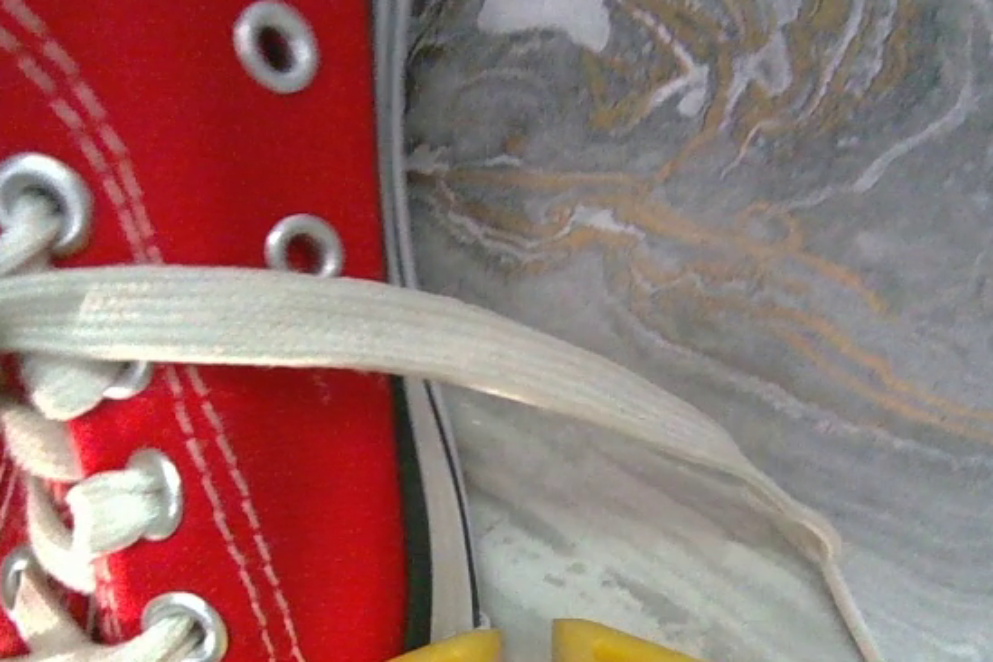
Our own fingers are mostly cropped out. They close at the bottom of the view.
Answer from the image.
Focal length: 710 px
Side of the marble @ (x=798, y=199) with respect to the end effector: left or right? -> right
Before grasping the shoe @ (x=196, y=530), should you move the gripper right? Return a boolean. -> false
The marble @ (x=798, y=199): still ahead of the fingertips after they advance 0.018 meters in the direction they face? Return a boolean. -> true
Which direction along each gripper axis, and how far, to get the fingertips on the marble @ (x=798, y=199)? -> right by 0.040 meters, up by 0.053 meters, forward by 0.036 meters
